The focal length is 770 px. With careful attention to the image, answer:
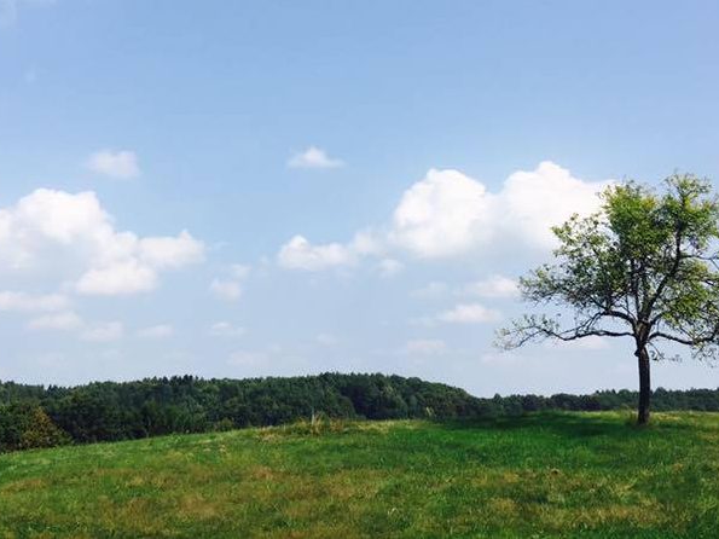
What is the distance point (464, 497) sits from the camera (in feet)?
82.2

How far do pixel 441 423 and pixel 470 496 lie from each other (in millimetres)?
22953

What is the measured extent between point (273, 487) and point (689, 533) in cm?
1477

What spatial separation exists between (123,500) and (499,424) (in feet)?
82.1

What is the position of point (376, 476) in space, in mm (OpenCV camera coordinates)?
(652, 8153, 30208)

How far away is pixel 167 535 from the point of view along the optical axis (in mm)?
21310

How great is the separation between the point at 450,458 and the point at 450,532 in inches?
581

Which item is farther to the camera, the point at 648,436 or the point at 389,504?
the point at 648,436

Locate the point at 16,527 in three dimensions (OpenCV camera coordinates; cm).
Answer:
(-1059, 796, 2324)

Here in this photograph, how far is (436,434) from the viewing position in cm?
4149

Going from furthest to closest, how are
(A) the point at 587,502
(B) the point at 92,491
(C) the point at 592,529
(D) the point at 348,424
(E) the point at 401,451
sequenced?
1. (D) the point at 348,424
2. (E) the point at 401,451
3. (B) the point at 92,491
4. (A) the point at 587,502
5. (C) the point at 592,529

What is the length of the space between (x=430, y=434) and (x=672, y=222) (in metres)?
18.8

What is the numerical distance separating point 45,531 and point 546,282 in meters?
34.3

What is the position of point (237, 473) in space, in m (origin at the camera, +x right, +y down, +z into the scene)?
(-5.20, 8.66, 32.41)

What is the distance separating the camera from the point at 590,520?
68.4 feet

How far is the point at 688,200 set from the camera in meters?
45.5

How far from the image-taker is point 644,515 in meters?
21.3

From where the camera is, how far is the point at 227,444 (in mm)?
42232

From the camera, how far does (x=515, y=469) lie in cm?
3110

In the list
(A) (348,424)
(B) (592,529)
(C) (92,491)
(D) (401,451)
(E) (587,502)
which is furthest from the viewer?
(A) (348,424)

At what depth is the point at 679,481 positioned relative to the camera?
27026mm

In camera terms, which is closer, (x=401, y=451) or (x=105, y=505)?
(x=105, y=505)

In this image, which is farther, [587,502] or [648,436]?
[648,436]
